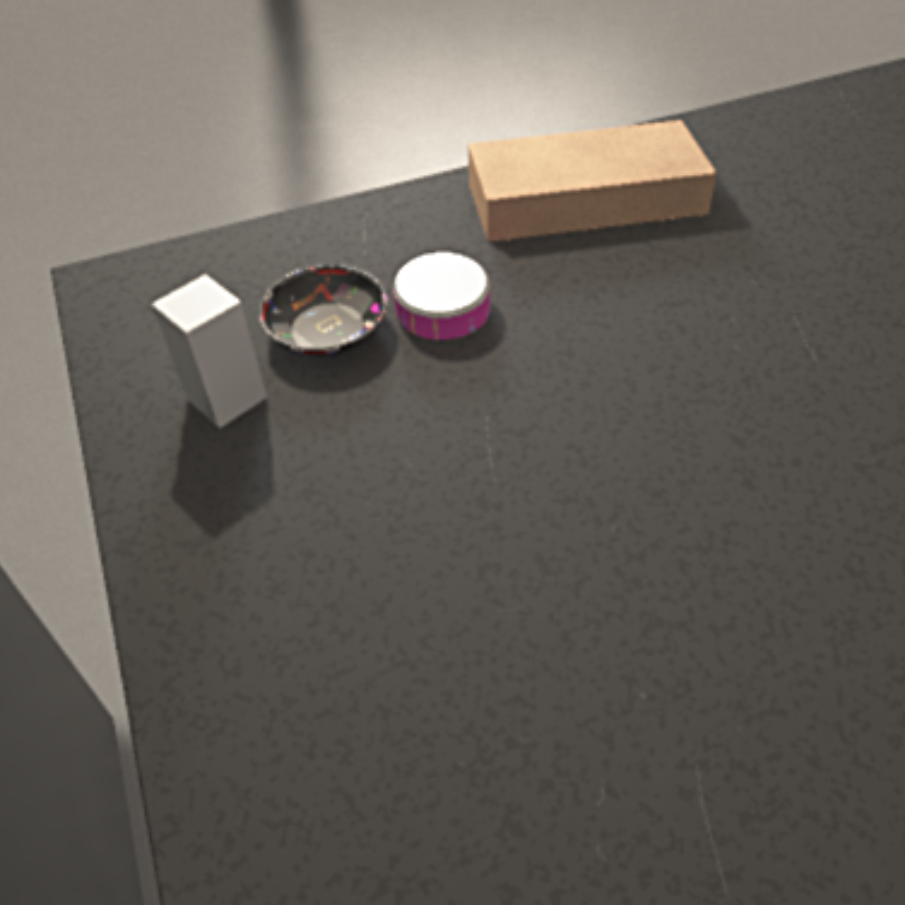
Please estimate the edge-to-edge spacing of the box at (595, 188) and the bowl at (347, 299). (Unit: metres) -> About 0.135 m
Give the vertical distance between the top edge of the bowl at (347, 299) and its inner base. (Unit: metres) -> About 0.027 m
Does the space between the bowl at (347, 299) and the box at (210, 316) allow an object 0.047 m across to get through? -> Nope
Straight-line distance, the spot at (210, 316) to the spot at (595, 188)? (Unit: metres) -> About 0.395 m
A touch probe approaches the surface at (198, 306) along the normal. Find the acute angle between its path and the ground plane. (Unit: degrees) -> About 89 degrees
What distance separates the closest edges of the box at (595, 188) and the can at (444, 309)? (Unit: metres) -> About 0.067 m
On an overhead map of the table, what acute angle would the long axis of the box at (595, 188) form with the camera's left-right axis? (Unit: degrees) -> About 10 degrees
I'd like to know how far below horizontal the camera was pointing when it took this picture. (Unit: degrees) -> About 51 degrees
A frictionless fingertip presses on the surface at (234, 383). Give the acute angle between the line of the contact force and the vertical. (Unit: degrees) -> About 90 degrees
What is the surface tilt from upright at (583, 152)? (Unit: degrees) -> About 90 degrees
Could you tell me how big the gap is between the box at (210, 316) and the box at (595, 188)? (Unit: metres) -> About 0.275 m
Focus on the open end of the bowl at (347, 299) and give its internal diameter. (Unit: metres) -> About 0.106 m
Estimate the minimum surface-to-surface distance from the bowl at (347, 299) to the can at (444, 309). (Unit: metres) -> About 0.008 m
